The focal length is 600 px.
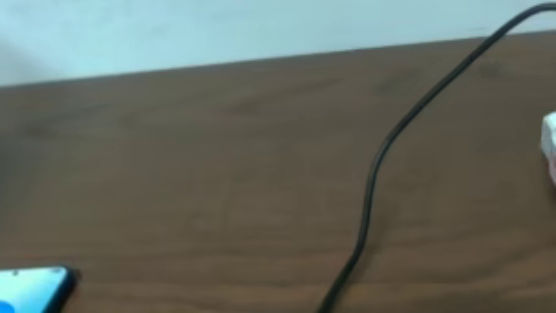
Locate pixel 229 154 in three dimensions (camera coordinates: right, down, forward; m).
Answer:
(-0.037, -0.002, 0.476)

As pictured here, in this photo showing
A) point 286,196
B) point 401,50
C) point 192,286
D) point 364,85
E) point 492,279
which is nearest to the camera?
point 492,279

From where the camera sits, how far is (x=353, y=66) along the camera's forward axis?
0.572 metres

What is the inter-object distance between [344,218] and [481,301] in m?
0.108

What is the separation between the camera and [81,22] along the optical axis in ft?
2.043

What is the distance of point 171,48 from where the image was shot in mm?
626

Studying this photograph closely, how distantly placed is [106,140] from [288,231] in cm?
22.2

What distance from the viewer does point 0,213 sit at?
0.462 metres

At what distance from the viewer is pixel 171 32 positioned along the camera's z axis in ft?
2.023

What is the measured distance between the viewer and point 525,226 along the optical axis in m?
0.345

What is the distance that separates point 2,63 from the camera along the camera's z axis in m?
0.660

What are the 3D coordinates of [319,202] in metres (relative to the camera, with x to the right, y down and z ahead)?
(0.029, 0.031, 0.402)

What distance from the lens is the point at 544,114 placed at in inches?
17.47

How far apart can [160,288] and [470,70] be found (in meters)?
0.333

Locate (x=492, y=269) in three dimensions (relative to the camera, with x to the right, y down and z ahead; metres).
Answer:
(0.120, 0.063, 0.320)

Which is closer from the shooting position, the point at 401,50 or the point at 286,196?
the point at 286,196

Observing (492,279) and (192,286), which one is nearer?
(492,279)

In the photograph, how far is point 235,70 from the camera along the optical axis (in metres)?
0.610

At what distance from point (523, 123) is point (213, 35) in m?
0.323

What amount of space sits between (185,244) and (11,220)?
14.5 cm

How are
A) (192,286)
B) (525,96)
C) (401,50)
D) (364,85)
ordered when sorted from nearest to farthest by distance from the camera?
(192,286) < (525,96) < (364,85) < (401,50)

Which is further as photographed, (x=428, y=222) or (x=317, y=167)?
(x=317, y=167)

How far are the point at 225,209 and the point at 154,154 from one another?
11.0 cm
